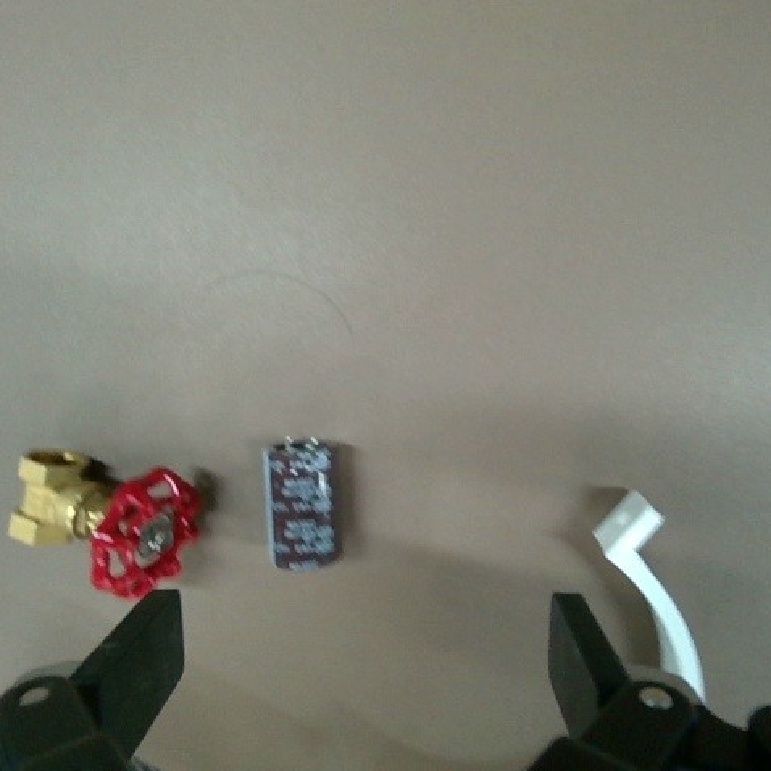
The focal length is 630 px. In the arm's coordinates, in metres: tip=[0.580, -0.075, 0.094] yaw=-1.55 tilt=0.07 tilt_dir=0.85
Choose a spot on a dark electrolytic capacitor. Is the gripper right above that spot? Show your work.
Dark electrolytic capacitor: at (304, 505)
Where the gripper would land: (394, 528)
Gap right in the picture ≈ -0.032 m
Gap up in the picture ≈ 0.016 m
Picture right, in the arm's axes = (cos(yaw), sin(yaw)) = (cos(-1.55), sin(-1.55)) = (0.021, -1.000)
Picture up, in the arm's axes = (-sin(yaw), cos(yaw)) = (1.000, 0.021)
Move = gap right · picture right + gap up · picture up = -0.032 · (0.021, -1.000) + 0.016 · (1.000, 0.021) = (0.015, 0.032) m
Goal = tip + move = (0.580, -0.075) + (0.015, 0.032) = (0.595, -0.043) m
Length of the move = √(0.015² + 0.032²) = 0.035 m
Lined up (within 0.02 m)? 0.035 ≥ 0.02, so no
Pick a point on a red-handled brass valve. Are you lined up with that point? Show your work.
Red-handled brass valve: at (142, 533)
Where the gripper would land: (394, 528)
Gap right in the picture ≈ -0.090 m
Gap up in the picture ≈ 0.009 m
Picture right, in the arm's axes = (cos(yaw), sin(yaw)) = (cos(-1.55), sin(-1.55)) = (0.021, -1.000)
Picture up, in the arm's axes = (-sin(yaw), cos(yaw)) = (1.000, 0.021)
Move = gap right · picture right + gap up · picture up = -0.090 · (0.021, -1.000) + 0.009 · (1.000, 0.021) = (0.007, 0.090) m
Goal = tip + move = (0.580, -0.075) + (0.007, 0.090) = (0.587, 0.015) m
Length of the move = √(0.007² + 0.090²) = 0.090 m
Lined up (within 0.02 m)? 0.090 ≥ 0.02, so no
